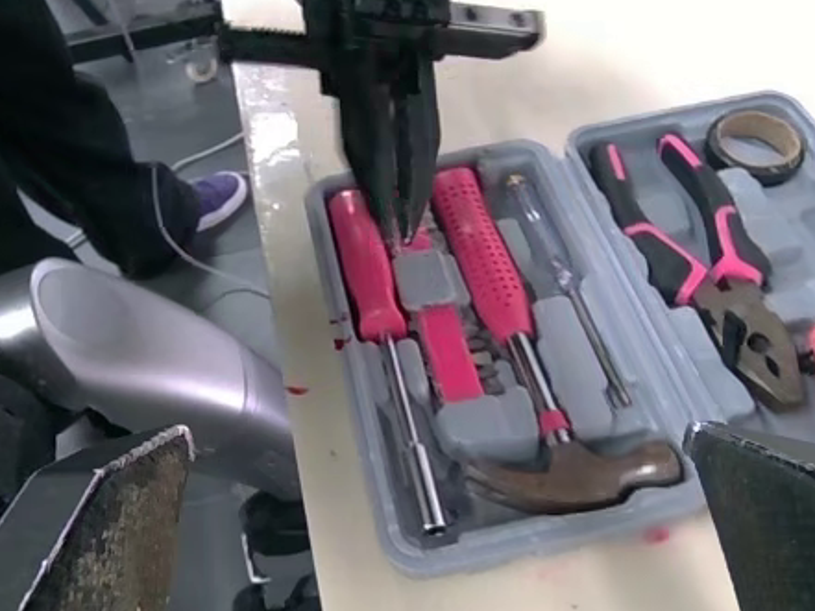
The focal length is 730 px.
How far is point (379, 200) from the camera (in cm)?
26.5
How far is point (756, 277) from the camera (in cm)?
29.1
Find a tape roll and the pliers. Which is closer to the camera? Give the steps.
Tape roll: pixel (769, 128), depth ≈ 34.0 cm
Pliers: pixel (758, 349), depth ≈ 27.9 cm
Compare the depths: 27.9 < 34.0
Answer: pliers
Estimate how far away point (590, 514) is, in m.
0.241
